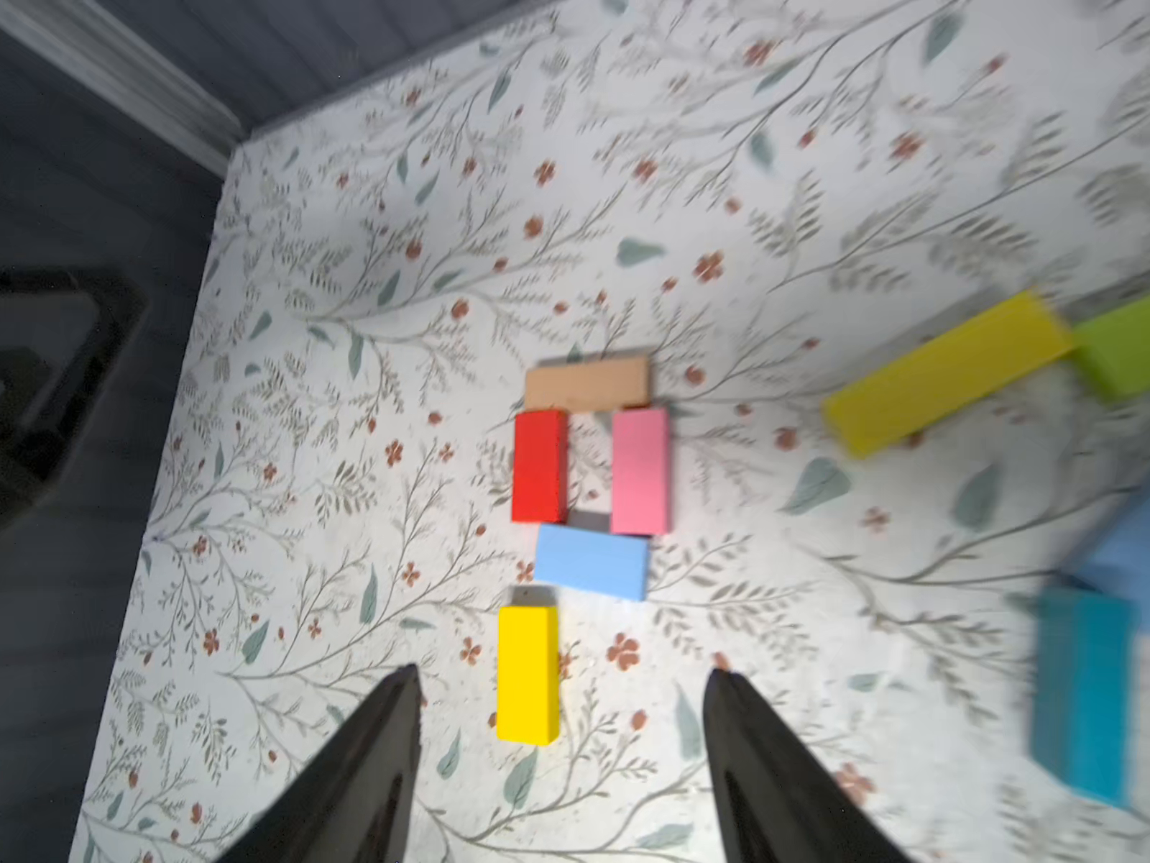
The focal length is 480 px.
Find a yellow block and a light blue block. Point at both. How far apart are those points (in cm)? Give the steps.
Yellow block: at (529, 674), depth ~ 25.2 cm
Light blue block: at (591, 559), depth ~ 25.2 cm
Gap across the image ~ 6.5 cm
Depth gap = 25.2 - 25.2 = 0.0 cm
Total distance = sqrt(gap across the image**2 + depth gap**2) = sqrt(6.5**2 + 0.0**2) = 6.5 cm
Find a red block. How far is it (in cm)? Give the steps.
Position in the image: (540, 466)
Edge pixels: (512, 466), (568, 467)
Apparent size = sqrt((568 - 512)**2 + (467 - 466)**2) = 56 px
Actual size ~ 3.3 cm
Depth = focal length * actual size / apparent size = 480 * 3.3 / 56 = 28.3 cm
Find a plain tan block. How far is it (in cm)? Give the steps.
Position in the image: (586, 382)
Edge pixels: (524, 393), (649, 381)
Apparent size = sqrt((649 - 524)**2 + (393 - 381)**2) = 126 px
Actual size ~ 7.6 cm
Depth = focal length * actual size / apparent size = 480 * 7.6 / 126 = 29.0 cm
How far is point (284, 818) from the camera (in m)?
0.06
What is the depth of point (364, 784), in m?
0.07
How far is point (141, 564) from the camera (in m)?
0.43
